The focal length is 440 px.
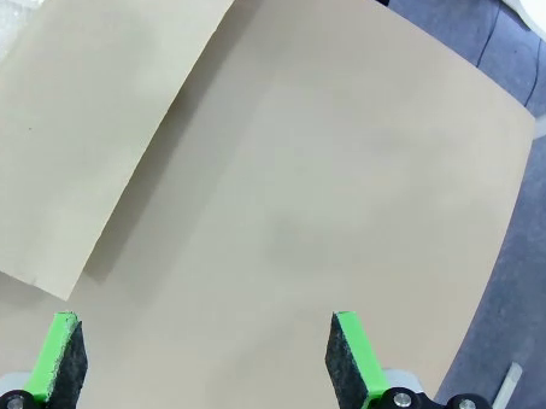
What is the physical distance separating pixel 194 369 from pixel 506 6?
1.971m

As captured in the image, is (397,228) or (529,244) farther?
(529,244)

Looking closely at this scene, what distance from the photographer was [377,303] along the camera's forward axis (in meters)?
0.384

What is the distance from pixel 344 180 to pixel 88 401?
11.89 inches

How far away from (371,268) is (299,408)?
0.465 feet

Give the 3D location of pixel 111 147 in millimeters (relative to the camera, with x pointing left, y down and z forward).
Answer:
(122, -43, 312)

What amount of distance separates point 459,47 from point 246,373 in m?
1.578

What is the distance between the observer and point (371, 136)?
1.327ft

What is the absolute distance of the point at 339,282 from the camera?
38.0cm

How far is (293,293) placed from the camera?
372 millimetres

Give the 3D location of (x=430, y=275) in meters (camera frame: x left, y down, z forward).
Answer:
(-0.153, 0.067, 0.397)

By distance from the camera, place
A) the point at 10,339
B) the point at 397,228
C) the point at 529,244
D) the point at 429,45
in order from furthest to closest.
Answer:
the point at 529,244 → the point at 429,45 → the point at 397,228 → the point at 10,339

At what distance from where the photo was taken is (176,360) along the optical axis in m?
0.347

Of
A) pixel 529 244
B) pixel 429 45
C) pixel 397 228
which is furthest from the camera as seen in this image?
pixel 529 244

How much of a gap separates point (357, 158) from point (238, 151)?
11.1 centimetres

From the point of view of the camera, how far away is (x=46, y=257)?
29.1 cm

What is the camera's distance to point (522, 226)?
1.461 metres

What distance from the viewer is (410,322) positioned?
38.8cm

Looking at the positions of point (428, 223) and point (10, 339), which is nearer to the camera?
point (10, 339)

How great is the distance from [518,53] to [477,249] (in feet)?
5.242

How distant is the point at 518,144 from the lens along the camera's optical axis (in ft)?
1.443

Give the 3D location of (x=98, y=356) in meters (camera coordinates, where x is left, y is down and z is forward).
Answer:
(0.148, 0.130, 0.335)
